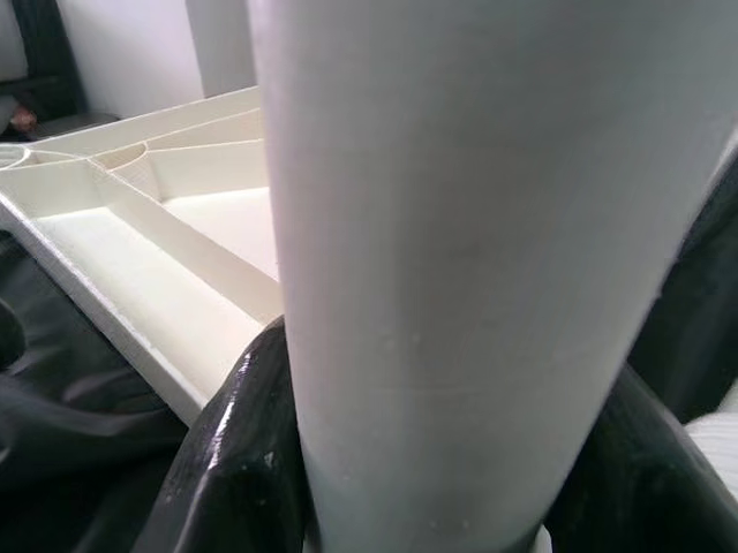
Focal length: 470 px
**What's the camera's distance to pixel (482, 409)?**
It's roughly 5.1 centimetres from the lens.

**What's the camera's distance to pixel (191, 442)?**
It's roughly 6.1 centimetres from the lens.

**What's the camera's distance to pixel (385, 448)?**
It's roughly 5.3 centimetres from the lens.

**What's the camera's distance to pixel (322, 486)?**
It's roughly 6.1 centimetres from the lens.

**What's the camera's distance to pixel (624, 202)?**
It's roughly 5.0 centimetres from the lens.

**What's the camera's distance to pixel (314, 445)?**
It's roughly 5.8 centimetres from the lens.

